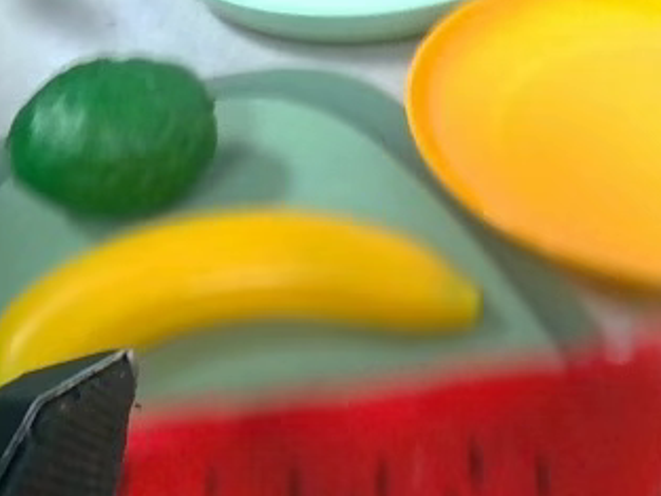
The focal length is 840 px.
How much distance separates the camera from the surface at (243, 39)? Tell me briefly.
The range from the camera to the surface at (243, 39) is 39.0 cm.

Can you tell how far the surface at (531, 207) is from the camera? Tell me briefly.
The camera is separated from the surface at (531, 207) by 29.0 cm.

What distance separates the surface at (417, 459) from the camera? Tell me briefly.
The surface at (417, 459) sits 16.7 cm from the camera.

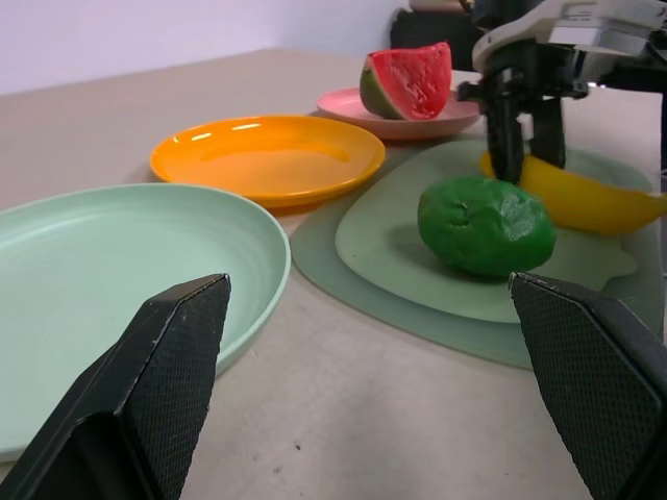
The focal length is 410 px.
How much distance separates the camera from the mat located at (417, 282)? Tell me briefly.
The range from the camera to the mat located at (417, 282) is 21.9 cm.

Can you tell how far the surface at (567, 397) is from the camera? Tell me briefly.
The camera is separated from the surface at (567, 397) by 7.8 cm.

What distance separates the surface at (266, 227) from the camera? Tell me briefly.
The surface at (266, 227) sits 23.4 cm from the camera.

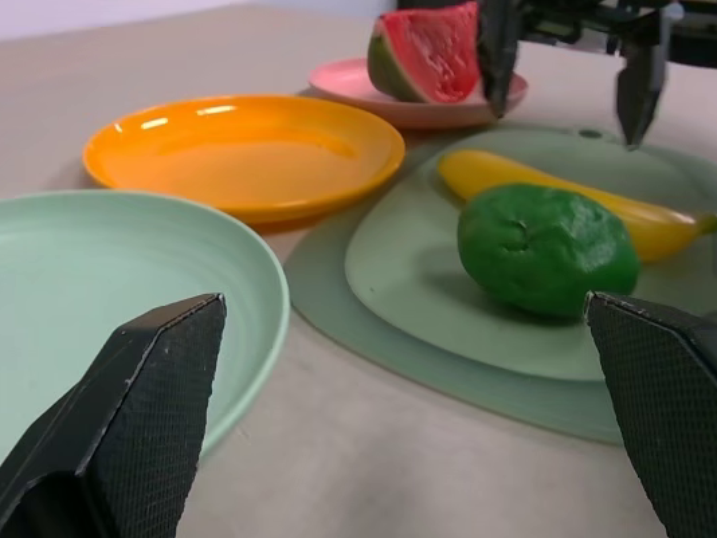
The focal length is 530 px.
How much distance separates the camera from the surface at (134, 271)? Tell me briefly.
The range from the camera to the surface at (134, 271) is 22.9 cm.

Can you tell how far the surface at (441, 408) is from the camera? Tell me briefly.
The camera is separated from the surface at (441, 408) by 17.8 cm.

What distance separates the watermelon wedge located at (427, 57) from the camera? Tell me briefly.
The watermelon wedge located at (427, 57) sits 41.4 cm from the camera.

